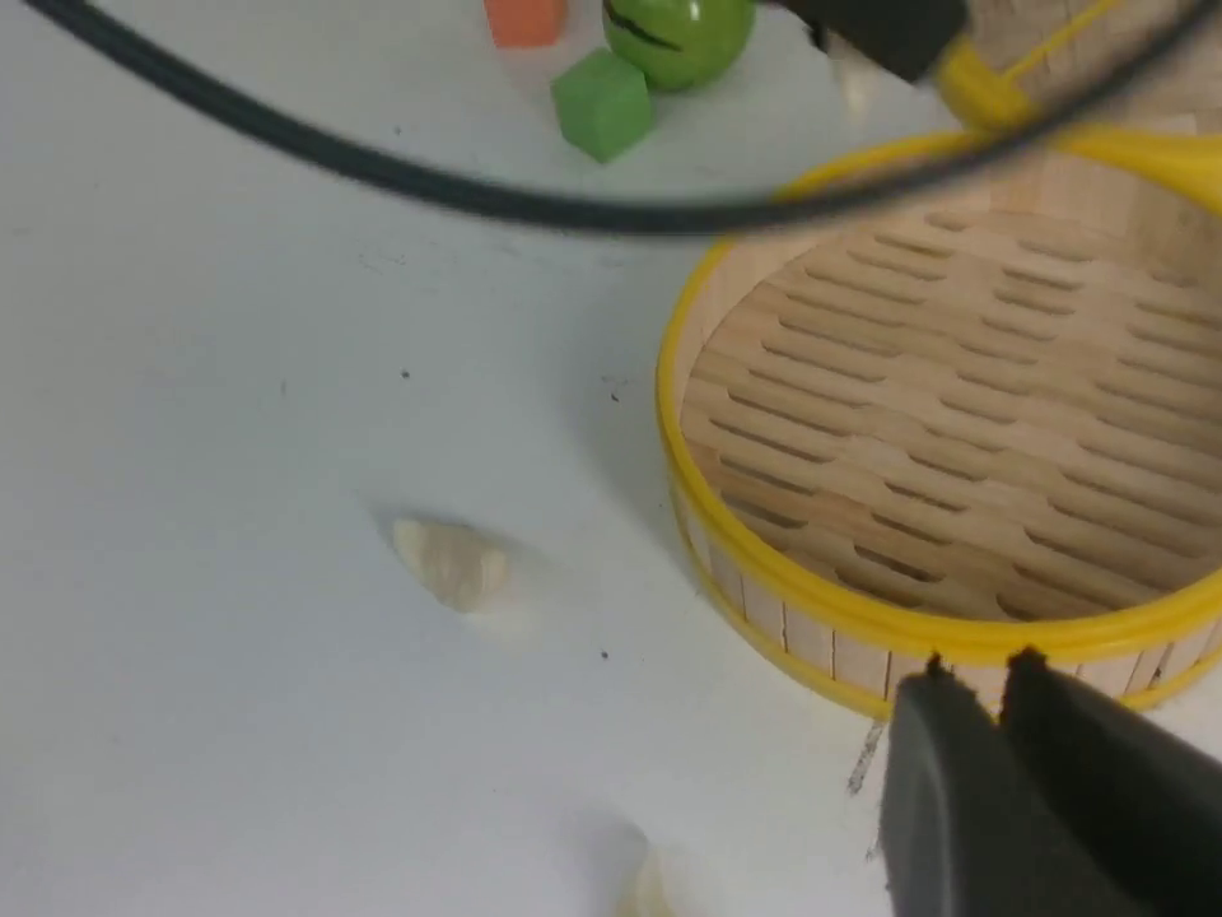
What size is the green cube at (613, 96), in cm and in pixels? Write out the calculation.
Real size ≈ 4.9 cm
Edges: (563, 134), (642, 76)
Size in the image = √((642 - 563)² + (134 - 76)²) = 98 px
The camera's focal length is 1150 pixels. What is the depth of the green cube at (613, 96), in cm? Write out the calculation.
Distance = focal length · real size / size in the image = 1150 · 4.9 / 98 = 57.5 cm
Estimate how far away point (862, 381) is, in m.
0.448
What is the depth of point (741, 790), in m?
0.398
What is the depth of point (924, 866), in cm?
8.4
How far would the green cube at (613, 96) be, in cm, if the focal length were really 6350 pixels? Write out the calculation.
Distance = focal length · real size / size in the image = 6350 · 4.9 / 98 = 317.5 cm
